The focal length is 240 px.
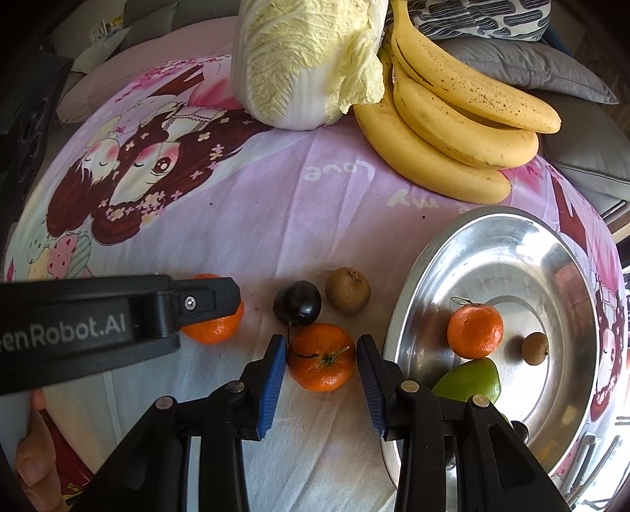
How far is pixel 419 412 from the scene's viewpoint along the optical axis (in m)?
0.062

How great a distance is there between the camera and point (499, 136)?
0.128m

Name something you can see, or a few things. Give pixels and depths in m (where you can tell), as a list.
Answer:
- steel dish (558,252)
- cartoon-print cloth (275,220): 0.161 m

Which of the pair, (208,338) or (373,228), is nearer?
(208,338)

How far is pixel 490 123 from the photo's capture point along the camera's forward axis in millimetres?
134

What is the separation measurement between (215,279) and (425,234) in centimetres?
14.2

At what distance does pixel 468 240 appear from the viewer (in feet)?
0.462

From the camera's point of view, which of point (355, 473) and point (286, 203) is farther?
point (286, 203)

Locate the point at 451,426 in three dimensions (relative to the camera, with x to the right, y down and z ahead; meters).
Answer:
(0.044, 0.050, 0.062)

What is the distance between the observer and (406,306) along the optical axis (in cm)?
11.6

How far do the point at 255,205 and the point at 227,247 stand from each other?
37 millimetres

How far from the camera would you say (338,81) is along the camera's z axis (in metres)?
0.125

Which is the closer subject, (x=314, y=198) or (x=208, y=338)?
(x=208, y=338)

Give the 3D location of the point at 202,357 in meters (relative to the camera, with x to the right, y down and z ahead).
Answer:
(-0.072, 0.049, 0.132)

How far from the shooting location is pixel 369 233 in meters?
0.161

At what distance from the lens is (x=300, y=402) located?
0.417ft

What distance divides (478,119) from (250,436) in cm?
24.7

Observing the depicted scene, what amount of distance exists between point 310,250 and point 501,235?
0.481 feet
